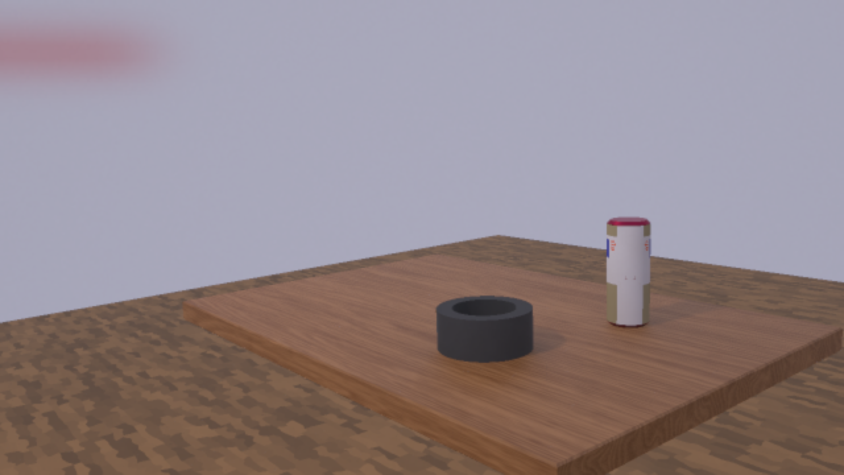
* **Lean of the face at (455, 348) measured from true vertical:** 0 degrees
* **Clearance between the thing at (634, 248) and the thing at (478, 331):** 4.8 inches
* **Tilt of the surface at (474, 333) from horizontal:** 90 degrees
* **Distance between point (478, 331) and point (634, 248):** 9.4 inches
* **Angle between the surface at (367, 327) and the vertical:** 90 degrees
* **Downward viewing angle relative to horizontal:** 9 degrees
